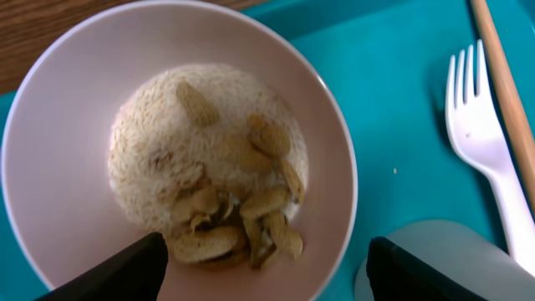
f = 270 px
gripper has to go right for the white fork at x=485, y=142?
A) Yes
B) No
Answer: A
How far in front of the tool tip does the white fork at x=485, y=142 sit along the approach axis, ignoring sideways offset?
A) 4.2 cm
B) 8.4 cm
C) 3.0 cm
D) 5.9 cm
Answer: A
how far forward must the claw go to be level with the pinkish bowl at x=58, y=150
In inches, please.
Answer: 0.7 in
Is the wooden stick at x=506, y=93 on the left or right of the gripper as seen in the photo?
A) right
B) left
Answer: A
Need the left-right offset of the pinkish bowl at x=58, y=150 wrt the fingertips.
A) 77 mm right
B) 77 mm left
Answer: B
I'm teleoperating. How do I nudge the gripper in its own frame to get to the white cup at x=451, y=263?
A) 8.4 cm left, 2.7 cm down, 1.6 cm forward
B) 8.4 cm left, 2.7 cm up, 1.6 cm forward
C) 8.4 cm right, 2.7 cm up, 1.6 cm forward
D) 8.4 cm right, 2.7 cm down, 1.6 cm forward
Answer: D
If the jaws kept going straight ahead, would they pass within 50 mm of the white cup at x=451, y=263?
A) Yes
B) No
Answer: B
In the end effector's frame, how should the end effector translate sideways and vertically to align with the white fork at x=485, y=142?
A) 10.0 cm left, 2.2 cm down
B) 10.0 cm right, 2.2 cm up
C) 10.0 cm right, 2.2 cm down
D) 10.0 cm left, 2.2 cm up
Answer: B
